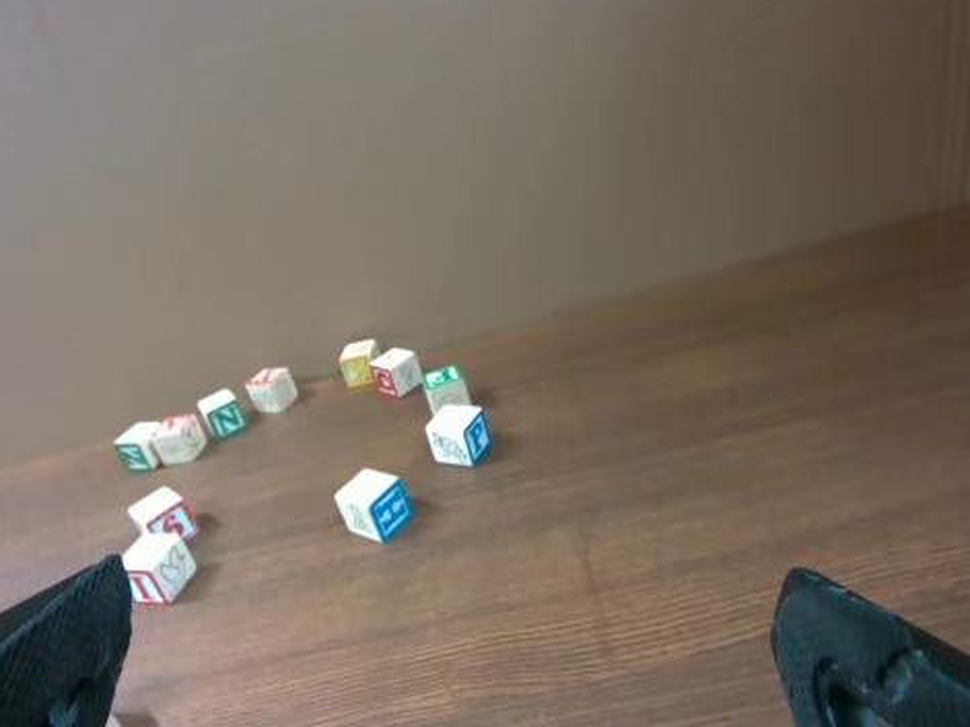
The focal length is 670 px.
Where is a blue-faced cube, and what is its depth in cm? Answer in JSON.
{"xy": [373, 503], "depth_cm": 39.0}
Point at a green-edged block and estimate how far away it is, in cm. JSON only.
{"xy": [227, 425], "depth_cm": 58.0}
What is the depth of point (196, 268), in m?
0.597
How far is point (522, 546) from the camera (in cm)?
36.8
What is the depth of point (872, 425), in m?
0.381
